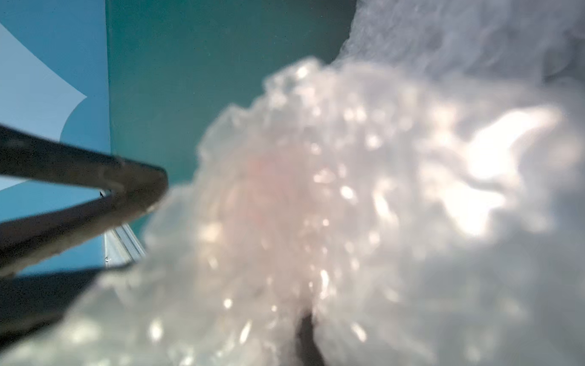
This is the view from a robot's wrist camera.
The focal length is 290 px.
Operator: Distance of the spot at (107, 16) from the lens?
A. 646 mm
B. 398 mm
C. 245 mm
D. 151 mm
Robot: B
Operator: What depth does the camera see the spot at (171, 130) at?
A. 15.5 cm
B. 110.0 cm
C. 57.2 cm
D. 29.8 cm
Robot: D
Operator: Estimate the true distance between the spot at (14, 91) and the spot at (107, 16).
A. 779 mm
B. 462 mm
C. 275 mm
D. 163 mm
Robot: D
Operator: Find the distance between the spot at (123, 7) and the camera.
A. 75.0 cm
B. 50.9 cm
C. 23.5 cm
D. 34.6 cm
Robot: D
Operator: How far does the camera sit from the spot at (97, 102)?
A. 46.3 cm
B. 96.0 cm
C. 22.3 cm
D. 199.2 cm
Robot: A
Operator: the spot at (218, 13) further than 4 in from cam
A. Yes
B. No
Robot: A
